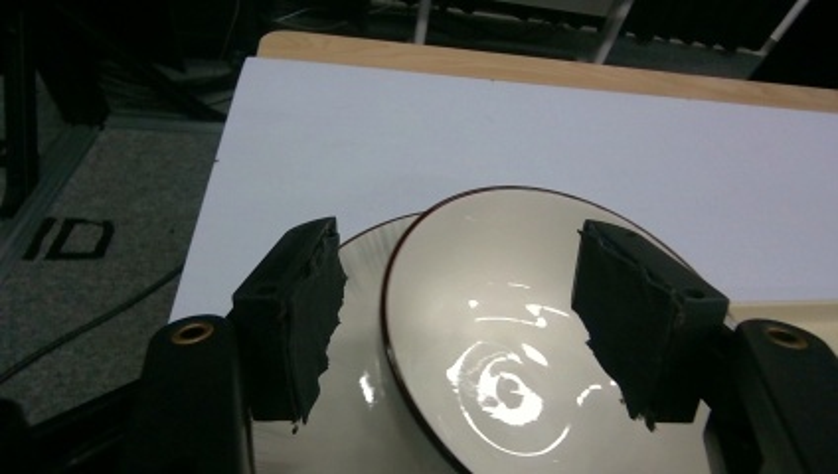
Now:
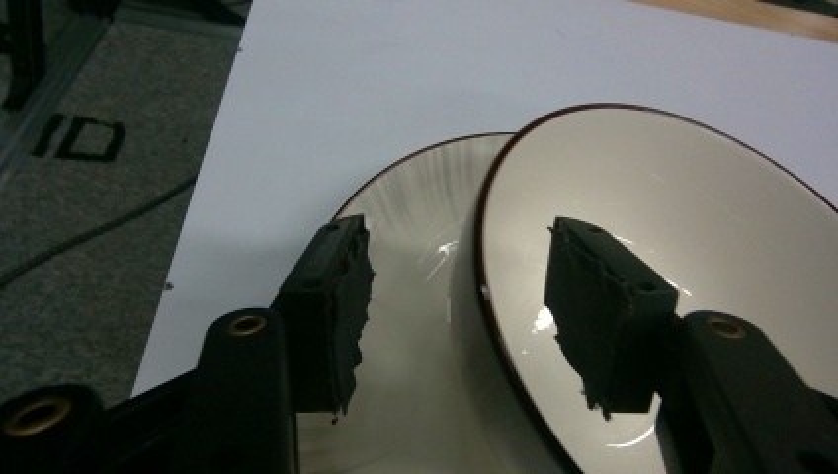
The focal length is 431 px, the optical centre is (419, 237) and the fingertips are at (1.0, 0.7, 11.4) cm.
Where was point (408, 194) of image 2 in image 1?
[354, 267]
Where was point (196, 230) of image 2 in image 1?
[182, 309]
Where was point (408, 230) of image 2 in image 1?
[356, 296]
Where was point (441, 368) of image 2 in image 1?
[391, 408]
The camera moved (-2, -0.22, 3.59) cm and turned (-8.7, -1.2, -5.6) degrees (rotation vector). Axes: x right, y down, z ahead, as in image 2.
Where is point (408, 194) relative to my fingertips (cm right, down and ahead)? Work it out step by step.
Match in image 1: (354, 267)
Lens distortion: small
Without the rotation = (354, 267) rotated by (8.7, 1.2, 5.6) degrees = (364, 195)
Shift in x = 364 − 408 = -44 px
Pixels from centre = 364 − 419 = -55 px
Depth = (focal length × move right − pixels from centre × move ahead) ÷ shift = (431 × (-2) − (-55) × 3.59) ÷ (-44) = (-862 − (-197.45)) ÷ (-44) = -664.55 ÷ (-44) = 15.1 cm
Right of the camera = (x − centre x) × depth ÷ focal length = (408 − 419) × 15.1 ÷ 431 = -0.4 cm
Down from the camera = (y − centre y) × depth ÷ focal length = (194 − 237) × 15.1 ÷ 431 = -1.5 cm
Offset = (right, down, depth) − fingertips = (-0.4, -1.5, 15.1) − (1.0, 0.7, 11.4) = (-1.4, -2.2, 3.7) cm
Is that point where the fingertips would close? no
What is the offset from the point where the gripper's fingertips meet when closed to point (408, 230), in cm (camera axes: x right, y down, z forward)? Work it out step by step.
Match in image 1: (356, 296)
Lens distortion: small
Without the rotation = (356, 296) rotated by (8.7, 1.2, 5.6) degrees = (363, 224)
Shift in x = 363 − 408 = -45 px
Pixels from centre = 363 − 419 = -56 px
Depth = (focal length × move right − pixels from centre × move ahead) ÷ shift = (431 × (-2) − (-56) × 3.59) ÷ (-45) = (-862 − (-201.04)) ÷ (-45) = -660.96 ÷ (-45) = 14.7 cm
Right of the camera = (x − centre x) × depth ÷ focal length = (408 − 419) × 14.7 ÷ 431 = -0.4 cm
Down from the camera = (y − centre y) × depth ÷ focal length = (230 − 237) × 14.7 ÷ 431 = -0.2 cm
Offset = (right, down, depth) − fingertips = (-0.4, -0.2, 14.7) − (1.0, 0.7, 11.4) = (-1.4, -0.9, 3.3) cm
Is that point where the fingertips would close? no
